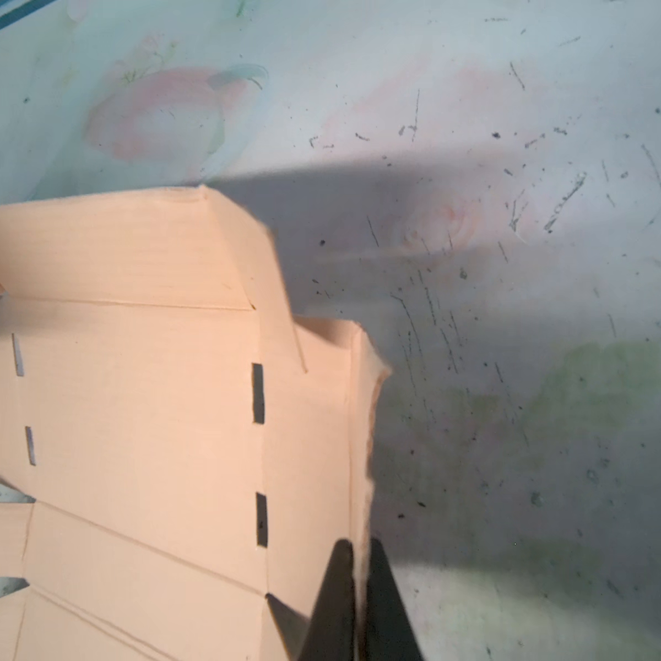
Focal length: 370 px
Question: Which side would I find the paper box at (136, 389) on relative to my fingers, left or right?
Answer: left

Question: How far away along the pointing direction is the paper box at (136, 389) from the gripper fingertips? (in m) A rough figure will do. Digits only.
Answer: 0.07

